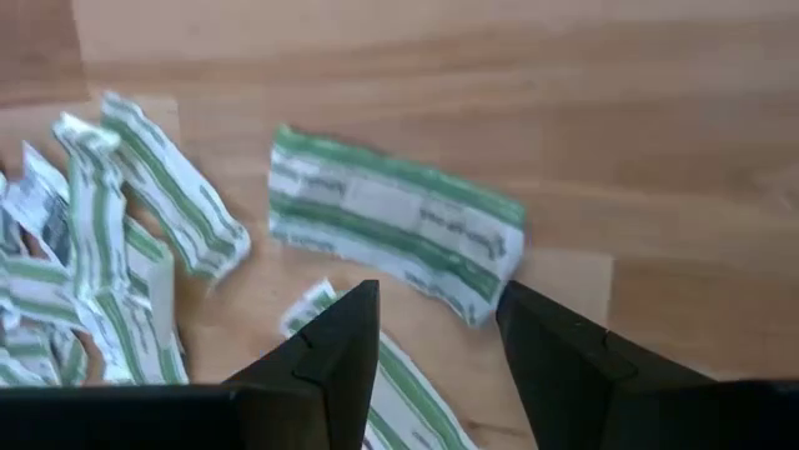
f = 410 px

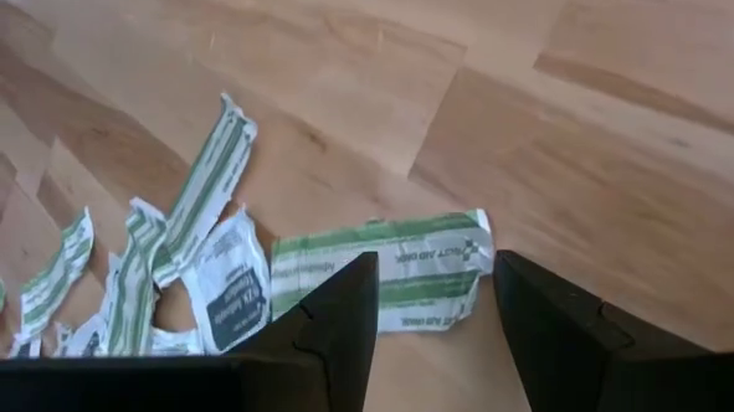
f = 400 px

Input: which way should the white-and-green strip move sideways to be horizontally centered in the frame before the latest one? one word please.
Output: right
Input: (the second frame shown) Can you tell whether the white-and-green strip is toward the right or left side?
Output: left
